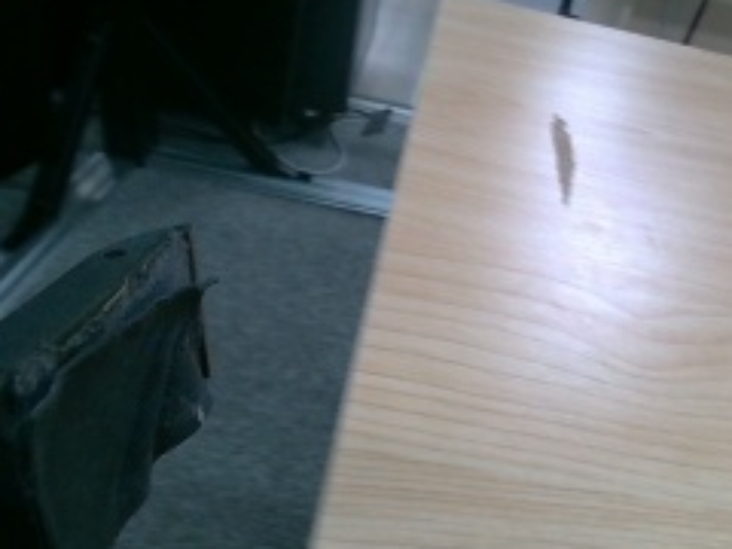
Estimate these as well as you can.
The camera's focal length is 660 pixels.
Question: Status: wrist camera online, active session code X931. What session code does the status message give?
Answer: The session code is X931.

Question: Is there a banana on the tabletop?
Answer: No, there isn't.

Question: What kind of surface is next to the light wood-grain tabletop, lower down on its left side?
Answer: A grey carpeted floor

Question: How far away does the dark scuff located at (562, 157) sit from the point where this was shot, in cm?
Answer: 30.2

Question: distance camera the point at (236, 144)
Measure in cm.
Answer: 138.7

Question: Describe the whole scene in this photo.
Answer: A pale wooden tabletop with a dark elongated mark fills the right side of the view. To its left is a grey carpeted floor, with a dark, rough-edged object in the lower left corner. Dark shapes, a thin pale cable and a metallic strip are visible in the background.

